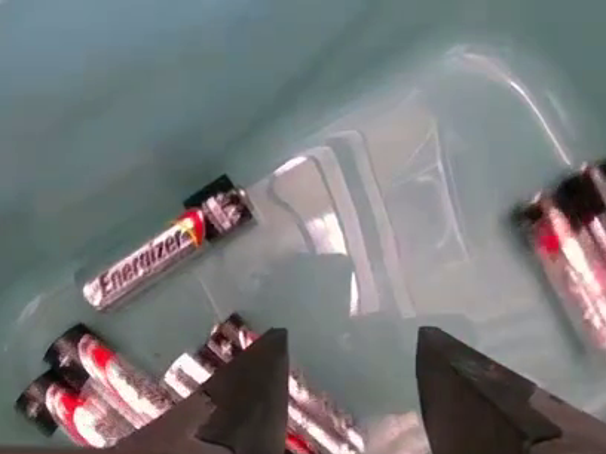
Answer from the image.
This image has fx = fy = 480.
which way to nudge the arm for the black-and-copper battery near (569, 257), left or right

Right

Give me the in-plane correction for aiming the gripper at the black-and-silver battery near (591, 190). Spell it out.

Seven centimetres right / three centimetres up

Teleop check: in the wrist view, should I jog up or down to line up with the black-and-copper battery near (569, 257), and how far? Spell it out.

One centimetre up

